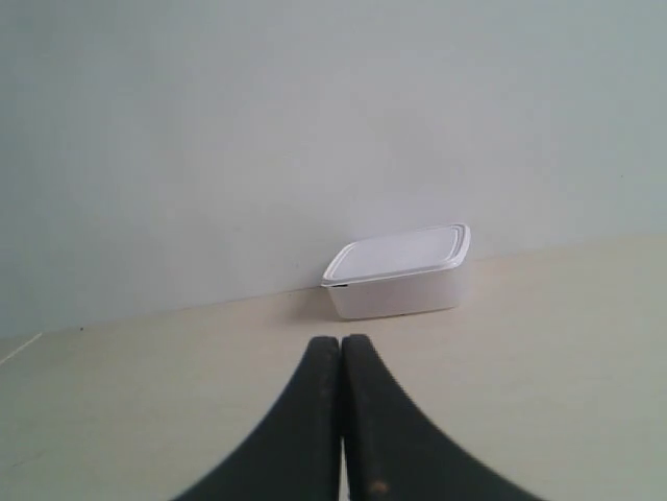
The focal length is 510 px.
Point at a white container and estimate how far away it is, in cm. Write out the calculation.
Location: (411, 271)
Edges: (322, 284), (464, 264)
Size in the image = √((464 - 322)² + (284 - 264)²) = 143 px
True size ≈ 18.2 cm
Distance = focal length · true size / size in the image = 510 · 18.2 / 143 = 64.9 cm
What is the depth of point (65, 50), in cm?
75.4
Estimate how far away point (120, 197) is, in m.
0.847
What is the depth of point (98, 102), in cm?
77.9
